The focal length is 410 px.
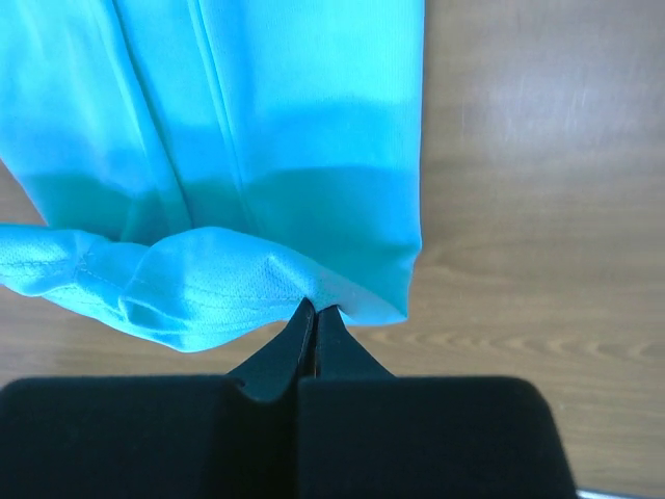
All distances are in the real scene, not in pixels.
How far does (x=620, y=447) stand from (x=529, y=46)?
12.05 inches

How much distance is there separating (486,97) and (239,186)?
0.124m

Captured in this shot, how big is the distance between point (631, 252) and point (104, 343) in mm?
397

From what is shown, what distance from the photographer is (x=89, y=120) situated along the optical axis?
204 mm

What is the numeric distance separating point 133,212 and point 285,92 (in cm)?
11.5

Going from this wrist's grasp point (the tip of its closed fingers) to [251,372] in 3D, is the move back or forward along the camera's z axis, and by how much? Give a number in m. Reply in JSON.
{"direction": "back", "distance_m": 0.067}

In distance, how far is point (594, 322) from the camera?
0.234 meters

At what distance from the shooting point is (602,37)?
5.86 inches

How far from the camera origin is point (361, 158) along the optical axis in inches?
7.44

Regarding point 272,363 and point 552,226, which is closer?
point 272,363

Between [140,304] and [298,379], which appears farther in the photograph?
[140,304]

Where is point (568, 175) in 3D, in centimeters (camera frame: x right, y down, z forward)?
(10.6, -3.5, 18.3)

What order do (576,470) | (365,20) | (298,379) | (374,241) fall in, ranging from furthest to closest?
(576,470) → (374,241) → (365,20) → (298,379)

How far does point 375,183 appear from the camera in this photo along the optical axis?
195 millimetres

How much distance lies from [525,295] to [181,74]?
21.2 cm

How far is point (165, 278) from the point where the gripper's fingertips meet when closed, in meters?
0.061

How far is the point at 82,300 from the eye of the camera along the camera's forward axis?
17.8 centimetres

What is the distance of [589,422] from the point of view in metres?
0.293

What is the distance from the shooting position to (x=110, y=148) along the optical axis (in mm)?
212

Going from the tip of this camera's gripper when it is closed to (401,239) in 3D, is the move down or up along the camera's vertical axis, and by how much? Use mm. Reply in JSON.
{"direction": "up", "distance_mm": 26}

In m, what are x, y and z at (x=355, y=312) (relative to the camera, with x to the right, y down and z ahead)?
(0.008, 0.025, 0.166)

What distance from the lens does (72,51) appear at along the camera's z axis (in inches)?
7.30

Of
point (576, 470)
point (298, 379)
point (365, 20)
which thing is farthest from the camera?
point (576, 470)

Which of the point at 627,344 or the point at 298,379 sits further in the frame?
the point at 627,344

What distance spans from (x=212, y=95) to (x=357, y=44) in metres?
0.070

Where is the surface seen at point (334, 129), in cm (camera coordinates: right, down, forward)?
(-0.1, -5.5, 18.3)

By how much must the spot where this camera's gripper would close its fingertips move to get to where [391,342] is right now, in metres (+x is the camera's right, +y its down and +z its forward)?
(0.044, 0.043, 0.131)
